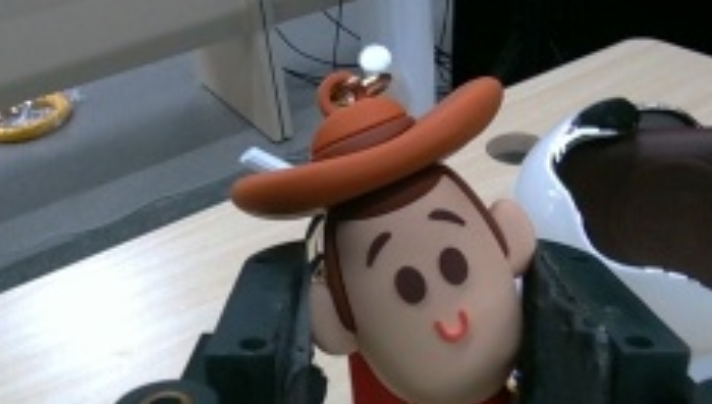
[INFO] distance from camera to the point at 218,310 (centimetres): 39.4
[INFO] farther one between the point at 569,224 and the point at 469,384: point at 569,224
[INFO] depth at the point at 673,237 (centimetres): 30.5
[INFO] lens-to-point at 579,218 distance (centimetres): 27.6
